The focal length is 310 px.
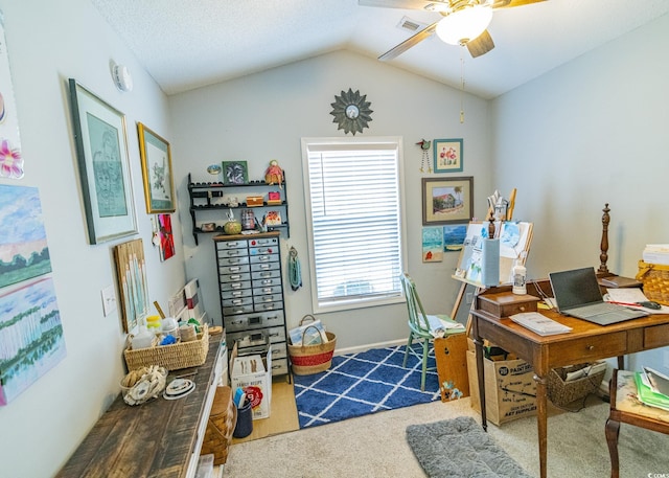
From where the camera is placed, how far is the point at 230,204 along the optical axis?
276cm

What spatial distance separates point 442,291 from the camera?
337 centimetres

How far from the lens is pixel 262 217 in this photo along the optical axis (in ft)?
9.48

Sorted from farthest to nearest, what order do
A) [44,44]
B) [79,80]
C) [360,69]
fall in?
[360,69]
[79,80]
[44,44]

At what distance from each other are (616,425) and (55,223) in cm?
244

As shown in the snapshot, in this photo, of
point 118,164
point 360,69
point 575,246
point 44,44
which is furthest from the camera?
point 360,69

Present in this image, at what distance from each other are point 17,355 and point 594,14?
309cm

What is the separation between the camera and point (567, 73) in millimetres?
2381

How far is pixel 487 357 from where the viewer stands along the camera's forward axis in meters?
2.10

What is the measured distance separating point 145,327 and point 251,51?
79.4 inches

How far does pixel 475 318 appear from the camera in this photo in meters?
1.96

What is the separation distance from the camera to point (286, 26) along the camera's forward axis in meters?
2.12

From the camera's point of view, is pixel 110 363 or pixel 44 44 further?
pixel 110 363

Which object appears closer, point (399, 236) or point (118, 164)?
point (118, 164)

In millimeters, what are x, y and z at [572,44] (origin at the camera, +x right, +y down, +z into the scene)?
(1644, -1344, 2156)

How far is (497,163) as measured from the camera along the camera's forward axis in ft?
10.6

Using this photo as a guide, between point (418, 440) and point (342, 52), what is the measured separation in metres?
3.17

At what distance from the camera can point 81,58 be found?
128 centimetres

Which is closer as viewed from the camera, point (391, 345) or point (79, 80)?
point (79, 80)

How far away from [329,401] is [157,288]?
1.50 metres

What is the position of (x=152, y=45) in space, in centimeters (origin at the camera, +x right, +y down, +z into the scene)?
(-108, -115, 185)

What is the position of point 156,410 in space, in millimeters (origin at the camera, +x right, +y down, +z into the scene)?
(-694, 668, 1215)

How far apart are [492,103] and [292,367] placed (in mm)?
3287
